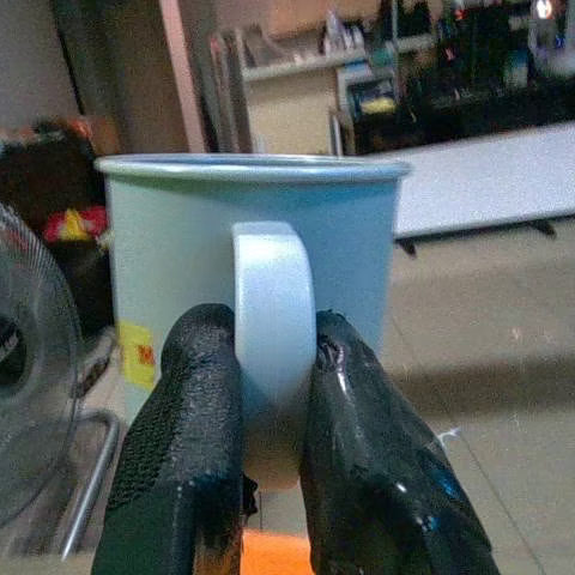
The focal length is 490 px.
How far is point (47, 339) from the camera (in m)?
0.717
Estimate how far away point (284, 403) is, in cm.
7.6
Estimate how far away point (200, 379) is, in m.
0.068
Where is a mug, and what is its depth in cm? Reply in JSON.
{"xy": [280, 238], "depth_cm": 8.7}
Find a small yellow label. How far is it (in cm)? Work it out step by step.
Location: (137, 342)
Opposite edges: (134, 323), (140, 385)
Size in pixels = sqrt((140 - 134)^2 + (385 - 323)^2) = 62 px
Actual size ≈ 1.7 cm
Depth = focal length * actual size / size in pixels = 490 * 1.7 / 62 = 13.4 cm
